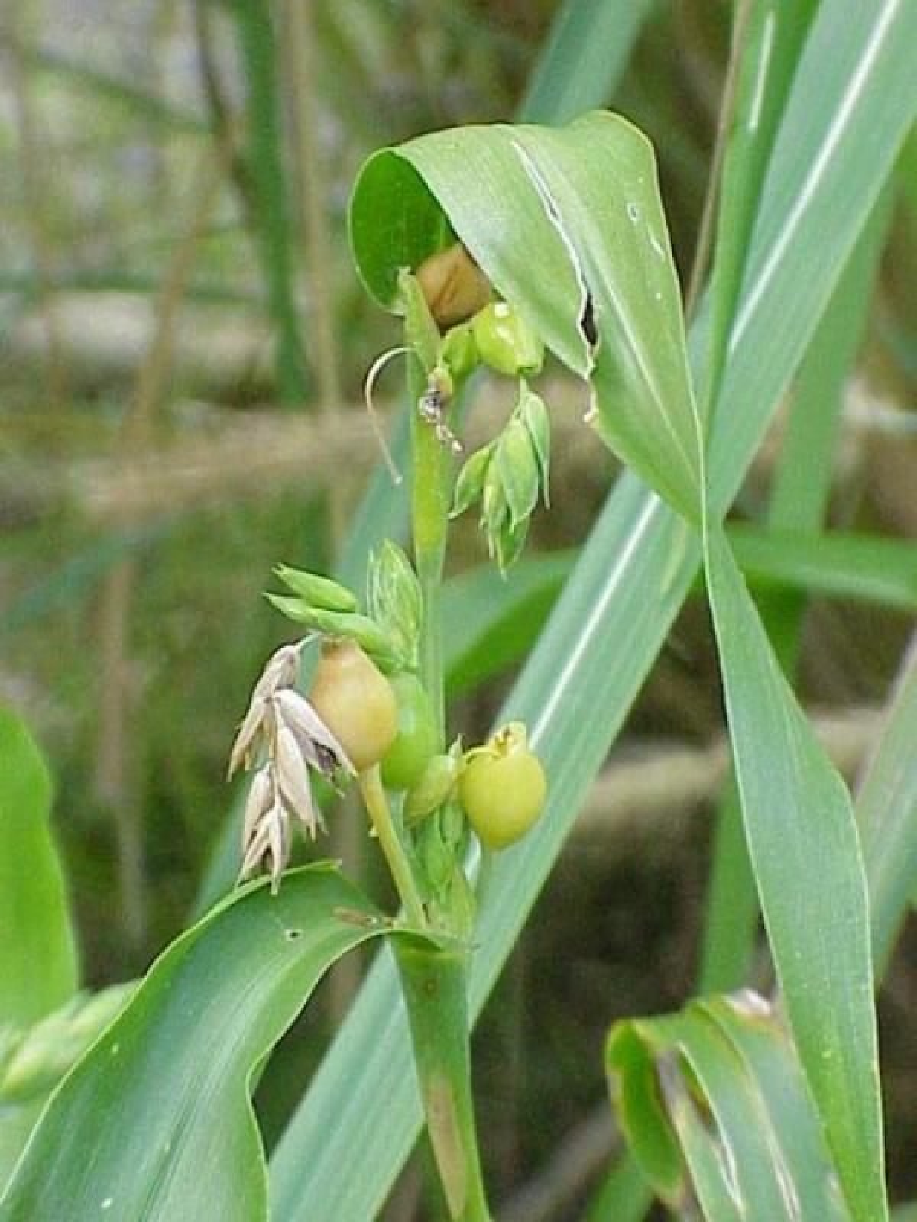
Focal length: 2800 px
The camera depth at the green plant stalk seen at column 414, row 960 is 22.6 centimetres.
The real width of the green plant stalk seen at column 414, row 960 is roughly 0.6 centimetres.
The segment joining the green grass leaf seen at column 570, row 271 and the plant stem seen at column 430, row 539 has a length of 2.4 centimetres.
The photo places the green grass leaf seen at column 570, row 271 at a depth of 22.1 centimetres.
